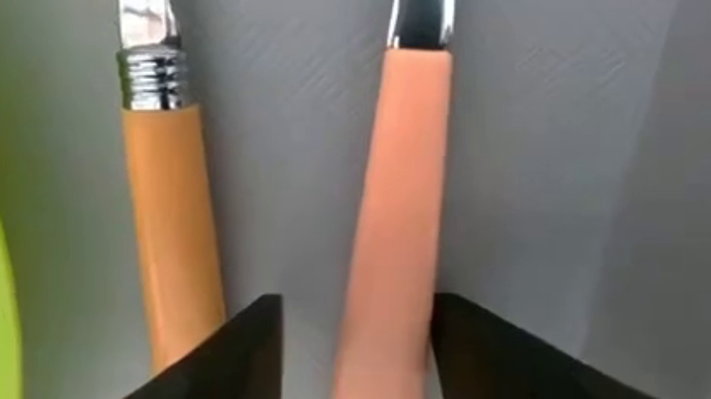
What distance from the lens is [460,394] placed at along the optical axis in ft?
0.302

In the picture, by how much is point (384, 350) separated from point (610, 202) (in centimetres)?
4.6

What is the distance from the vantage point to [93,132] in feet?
0.325

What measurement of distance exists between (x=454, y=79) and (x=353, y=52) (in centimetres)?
1.7

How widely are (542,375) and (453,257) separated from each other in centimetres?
3.5

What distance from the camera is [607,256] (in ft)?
0.334

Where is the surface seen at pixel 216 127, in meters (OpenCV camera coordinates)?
(-0.025, -0.013, 0.099)

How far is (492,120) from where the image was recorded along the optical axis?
95 mm

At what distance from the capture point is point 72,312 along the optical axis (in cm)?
11.3

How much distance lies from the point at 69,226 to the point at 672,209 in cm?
11.1

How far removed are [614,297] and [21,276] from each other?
0.118 meters

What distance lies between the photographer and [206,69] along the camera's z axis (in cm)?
9.5

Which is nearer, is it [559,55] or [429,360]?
[559,55]

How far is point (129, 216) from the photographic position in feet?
0.347

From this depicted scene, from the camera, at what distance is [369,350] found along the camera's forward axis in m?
0.100

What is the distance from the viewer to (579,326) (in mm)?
108

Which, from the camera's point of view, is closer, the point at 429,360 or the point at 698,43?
the point at 698,43

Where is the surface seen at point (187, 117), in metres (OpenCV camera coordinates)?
(-0.028, -0.014, 0.090)

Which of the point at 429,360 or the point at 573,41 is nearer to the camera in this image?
the point at 573,41

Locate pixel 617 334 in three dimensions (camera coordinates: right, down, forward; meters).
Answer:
(0.049, 0.026, 0.108)

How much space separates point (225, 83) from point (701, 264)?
0.293 feet
